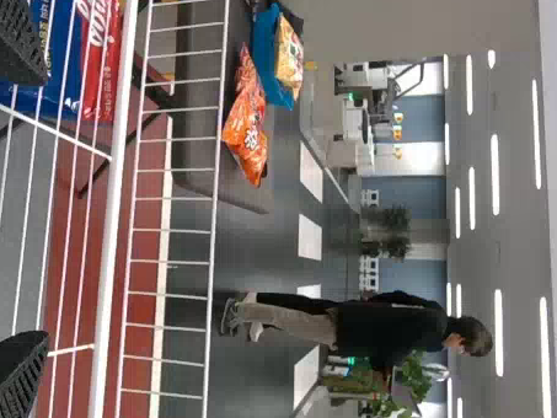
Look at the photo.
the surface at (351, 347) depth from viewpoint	117.8 inches
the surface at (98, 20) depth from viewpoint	16.6 inches
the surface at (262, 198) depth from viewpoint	60.1 inches
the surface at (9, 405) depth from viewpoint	4.7 inches
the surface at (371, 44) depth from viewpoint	76.2 inches
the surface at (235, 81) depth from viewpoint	49.5 inches
